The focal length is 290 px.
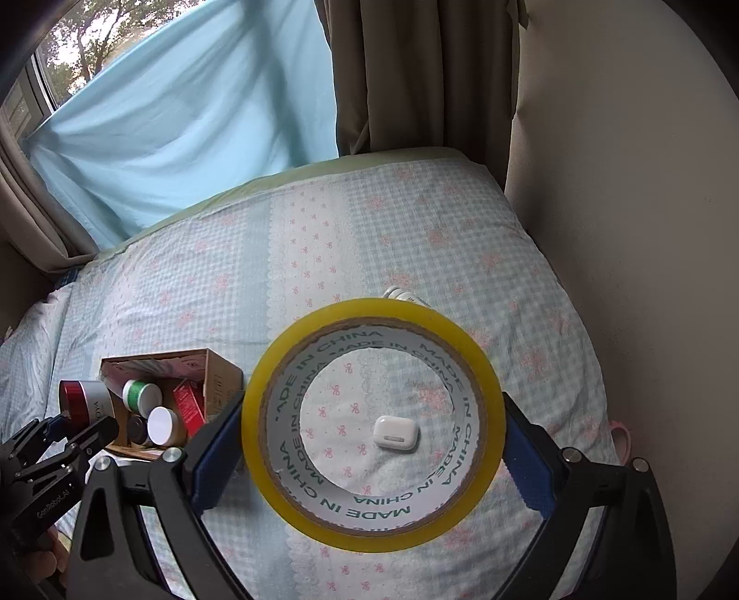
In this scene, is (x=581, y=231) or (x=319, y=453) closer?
(x=319, y=453)

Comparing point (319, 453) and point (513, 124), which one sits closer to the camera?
point (319, 453)

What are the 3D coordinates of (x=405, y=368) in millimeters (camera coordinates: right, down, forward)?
(51, 75, 407)

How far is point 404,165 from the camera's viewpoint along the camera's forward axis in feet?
2.022

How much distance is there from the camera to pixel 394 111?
585mm

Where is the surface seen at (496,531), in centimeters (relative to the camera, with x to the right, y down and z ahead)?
(16.7, 28.5, 26.7)

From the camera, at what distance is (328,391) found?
40.8cm

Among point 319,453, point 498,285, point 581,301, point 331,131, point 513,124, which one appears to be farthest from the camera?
point 331,131

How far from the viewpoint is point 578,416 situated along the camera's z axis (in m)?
0.323

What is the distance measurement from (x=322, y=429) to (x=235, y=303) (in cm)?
28.7

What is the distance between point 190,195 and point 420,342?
3.703 ft

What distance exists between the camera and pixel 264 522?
315 millimetres

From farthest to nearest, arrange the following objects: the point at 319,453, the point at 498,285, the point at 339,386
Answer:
1. the point at 498,285
2. the point at 339,386
3. the point at 319,453

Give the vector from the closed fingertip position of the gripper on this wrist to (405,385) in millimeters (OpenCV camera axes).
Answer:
(49, 62, 267)

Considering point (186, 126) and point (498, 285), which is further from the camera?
point (186, 126)

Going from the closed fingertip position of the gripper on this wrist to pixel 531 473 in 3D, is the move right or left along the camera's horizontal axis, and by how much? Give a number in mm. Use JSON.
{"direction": "right", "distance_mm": 50}

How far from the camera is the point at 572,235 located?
0.520m

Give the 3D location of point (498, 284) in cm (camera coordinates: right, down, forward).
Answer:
(21.6, -5.4, 44.4)

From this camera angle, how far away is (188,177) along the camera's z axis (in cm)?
78.2

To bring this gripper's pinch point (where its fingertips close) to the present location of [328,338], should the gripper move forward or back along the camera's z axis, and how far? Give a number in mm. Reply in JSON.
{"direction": "back", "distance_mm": 27}

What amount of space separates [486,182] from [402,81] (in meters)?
0.326

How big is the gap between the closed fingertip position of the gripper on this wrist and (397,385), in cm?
27.8

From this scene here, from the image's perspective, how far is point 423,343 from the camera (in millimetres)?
103

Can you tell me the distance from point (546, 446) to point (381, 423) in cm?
31.3

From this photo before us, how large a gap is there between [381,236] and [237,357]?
0.344 metres

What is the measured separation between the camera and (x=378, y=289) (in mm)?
471

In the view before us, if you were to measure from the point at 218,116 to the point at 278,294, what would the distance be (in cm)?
68.8
